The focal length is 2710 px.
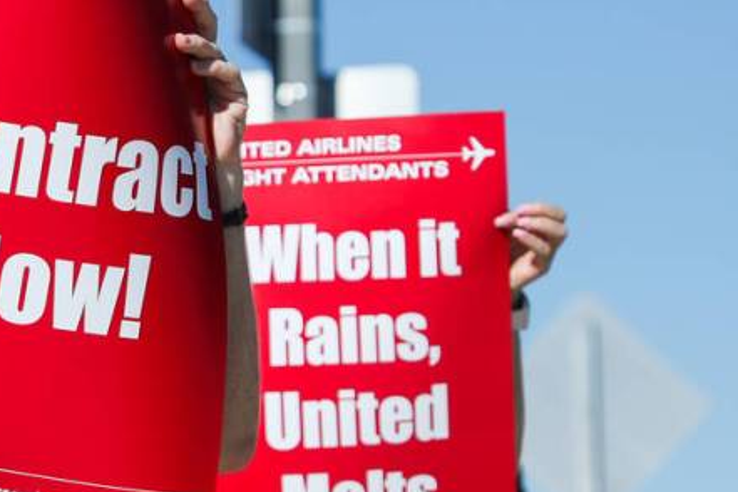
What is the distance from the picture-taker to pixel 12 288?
133 inches

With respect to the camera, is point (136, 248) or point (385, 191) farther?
point (385, 191)

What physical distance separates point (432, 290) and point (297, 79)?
313cm

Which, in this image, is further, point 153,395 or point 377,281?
point 377,281

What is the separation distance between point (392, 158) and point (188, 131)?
1.68 meters

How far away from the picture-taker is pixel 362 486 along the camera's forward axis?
197 inches

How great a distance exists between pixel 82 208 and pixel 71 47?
0.71 ft

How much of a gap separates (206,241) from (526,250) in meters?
1.68

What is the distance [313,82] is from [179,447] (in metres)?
4.73

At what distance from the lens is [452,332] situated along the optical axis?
510 centimetres

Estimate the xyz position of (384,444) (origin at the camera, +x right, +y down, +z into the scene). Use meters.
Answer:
(0.03, 0.37, 5.04)

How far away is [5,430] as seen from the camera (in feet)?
11.0

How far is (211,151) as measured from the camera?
3.65 m

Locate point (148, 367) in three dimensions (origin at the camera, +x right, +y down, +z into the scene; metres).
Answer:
(-0.28, 0.16, 3.47)

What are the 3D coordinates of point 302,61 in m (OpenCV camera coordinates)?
(-0.20, -0.56, 8.25)

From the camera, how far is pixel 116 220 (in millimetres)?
3452

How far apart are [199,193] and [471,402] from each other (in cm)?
160

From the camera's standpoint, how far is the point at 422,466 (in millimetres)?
5022

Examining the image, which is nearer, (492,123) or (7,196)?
(7,196)

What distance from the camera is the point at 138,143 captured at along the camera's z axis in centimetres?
351

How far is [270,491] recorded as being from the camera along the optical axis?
4.95m
